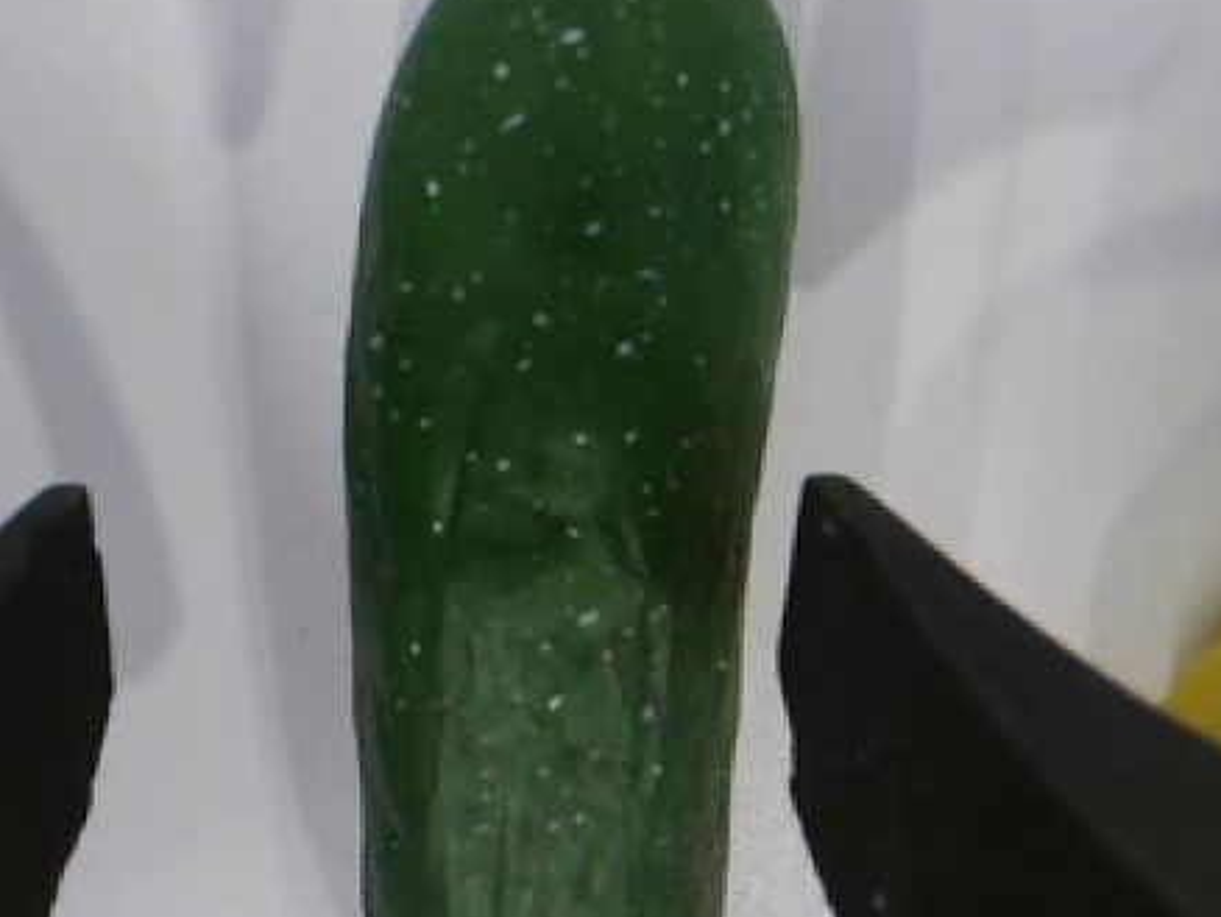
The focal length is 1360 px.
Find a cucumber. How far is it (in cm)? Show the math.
Location: (584, 196)
Opposite edges: (347, 434), (758, 474)
Span in the image = sqrt((758 - 347)**2 + (474 - 434)**2) = 413 px
Real span ~ 3.8 cm
Depth = focal length * real span / span in the image = 1360 * 3.8 / 413 = 12.5 cm
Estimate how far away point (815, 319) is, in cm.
15.1
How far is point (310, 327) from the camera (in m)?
0.166
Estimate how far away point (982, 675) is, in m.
0.086
